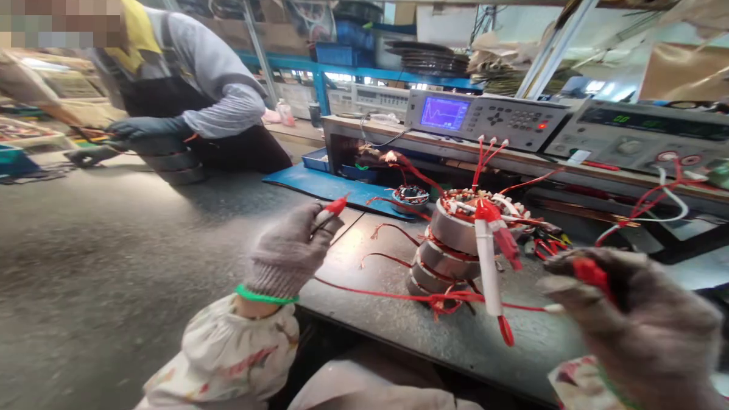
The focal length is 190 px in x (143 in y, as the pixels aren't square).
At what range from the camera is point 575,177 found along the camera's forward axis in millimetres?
395

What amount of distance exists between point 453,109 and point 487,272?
1.814 feet

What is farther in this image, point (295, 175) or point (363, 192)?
point (295, 175)

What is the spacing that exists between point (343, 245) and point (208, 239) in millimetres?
325

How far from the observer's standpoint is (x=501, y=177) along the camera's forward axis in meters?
0.59

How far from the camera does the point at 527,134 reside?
1.365ft

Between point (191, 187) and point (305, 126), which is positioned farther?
point (305, 126)

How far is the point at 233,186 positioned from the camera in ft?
2.49

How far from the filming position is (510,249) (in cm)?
13.9

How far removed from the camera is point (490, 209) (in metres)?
0.16

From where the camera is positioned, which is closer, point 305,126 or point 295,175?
point 295,175

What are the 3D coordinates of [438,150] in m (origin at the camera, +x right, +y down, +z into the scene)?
(0.217, -0.211, 0.528)

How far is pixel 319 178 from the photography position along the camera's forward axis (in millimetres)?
807

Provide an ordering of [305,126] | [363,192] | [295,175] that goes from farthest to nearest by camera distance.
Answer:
[305,126] → [295,175] → [363,192]

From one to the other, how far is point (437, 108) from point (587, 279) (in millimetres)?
583

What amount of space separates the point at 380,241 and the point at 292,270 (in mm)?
347

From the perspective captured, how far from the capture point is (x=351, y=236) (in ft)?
1.77

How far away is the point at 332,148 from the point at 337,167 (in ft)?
0.32

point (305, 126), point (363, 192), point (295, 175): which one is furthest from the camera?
point (305, 126)

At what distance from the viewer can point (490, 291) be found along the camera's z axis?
153 millimetres

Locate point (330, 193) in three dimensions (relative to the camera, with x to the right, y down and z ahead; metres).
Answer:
(-0.114, -0.051, 0.693)

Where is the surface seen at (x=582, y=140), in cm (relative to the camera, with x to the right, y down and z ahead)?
(54.2, -21.3, 38.1)

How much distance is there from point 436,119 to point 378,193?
0.35 meters
